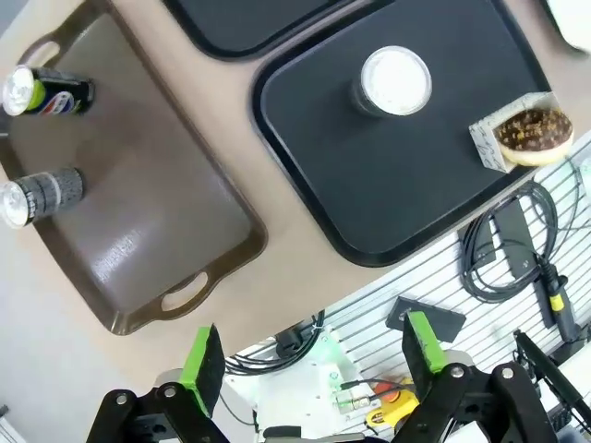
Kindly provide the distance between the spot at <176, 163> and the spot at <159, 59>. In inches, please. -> 5.0 inches
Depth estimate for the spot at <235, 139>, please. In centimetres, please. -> 35.4 centimetres
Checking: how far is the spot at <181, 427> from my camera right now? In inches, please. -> 3.0 inches
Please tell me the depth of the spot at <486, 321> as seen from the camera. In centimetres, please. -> 57.9 centimetres
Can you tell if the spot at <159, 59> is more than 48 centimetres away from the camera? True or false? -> false
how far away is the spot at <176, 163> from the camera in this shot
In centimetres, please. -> 36.3 centimetres
